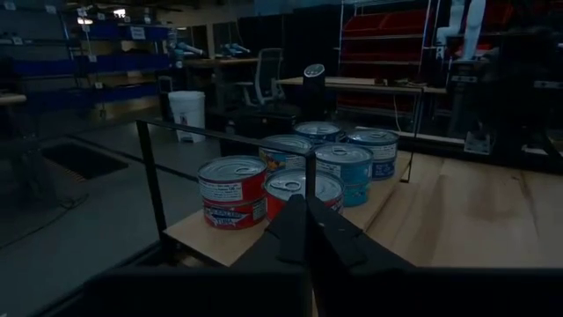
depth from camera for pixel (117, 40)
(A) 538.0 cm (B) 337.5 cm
B

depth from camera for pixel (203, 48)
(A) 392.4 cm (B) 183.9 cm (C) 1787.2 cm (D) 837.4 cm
A

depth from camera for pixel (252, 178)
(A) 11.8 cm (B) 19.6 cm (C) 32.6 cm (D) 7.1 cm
C

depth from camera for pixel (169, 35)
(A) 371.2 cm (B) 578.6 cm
A

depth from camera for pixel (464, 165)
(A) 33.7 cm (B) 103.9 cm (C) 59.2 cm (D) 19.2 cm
C

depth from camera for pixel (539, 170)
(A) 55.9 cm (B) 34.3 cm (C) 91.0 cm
A

